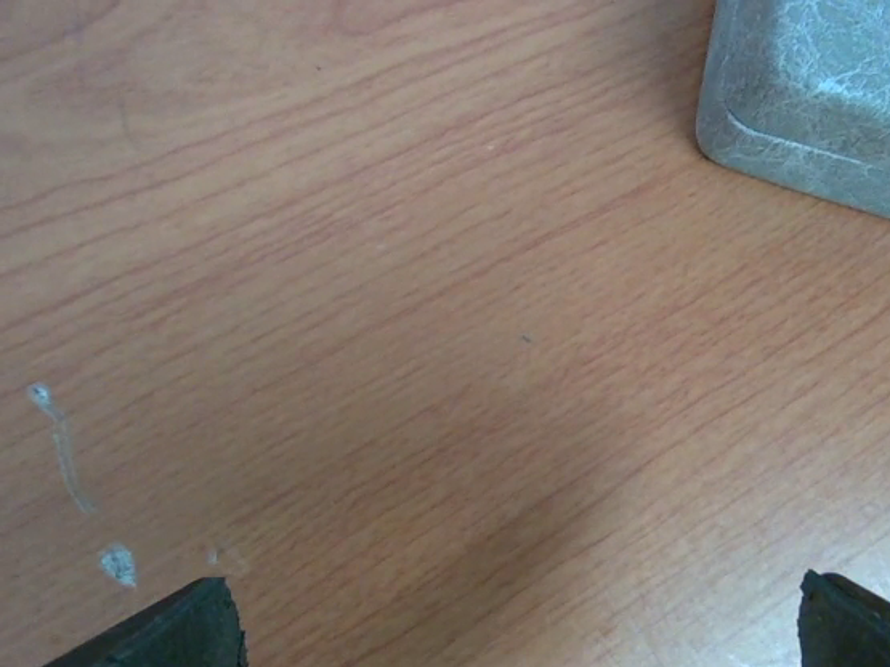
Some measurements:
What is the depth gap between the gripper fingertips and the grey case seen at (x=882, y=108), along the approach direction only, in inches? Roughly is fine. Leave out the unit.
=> 2
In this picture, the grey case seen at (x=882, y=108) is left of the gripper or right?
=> right
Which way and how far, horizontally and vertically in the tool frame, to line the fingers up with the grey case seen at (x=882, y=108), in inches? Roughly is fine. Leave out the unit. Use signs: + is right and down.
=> [3, -3]
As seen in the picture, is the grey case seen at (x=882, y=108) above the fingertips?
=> yes
